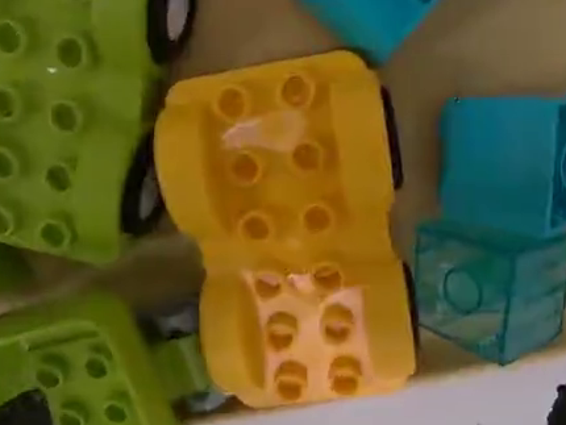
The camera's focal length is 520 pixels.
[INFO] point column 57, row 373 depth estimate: 143 millimeters
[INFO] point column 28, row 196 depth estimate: 143 millimeters
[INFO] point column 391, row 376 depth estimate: 141 millimeters
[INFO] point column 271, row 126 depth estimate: 129 millimeters
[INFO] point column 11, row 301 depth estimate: 174 millimeters
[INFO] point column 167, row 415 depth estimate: 147 millimeters
